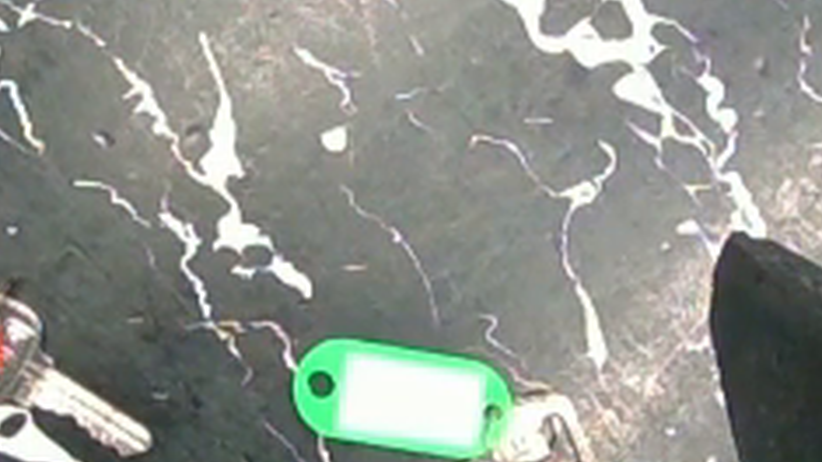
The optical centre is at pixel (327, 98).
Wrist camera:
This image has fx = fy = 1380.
What is the position of the green-tagged key in mm, measured from the camera along the axes x right, y down, z forward? [8, 66, 306]
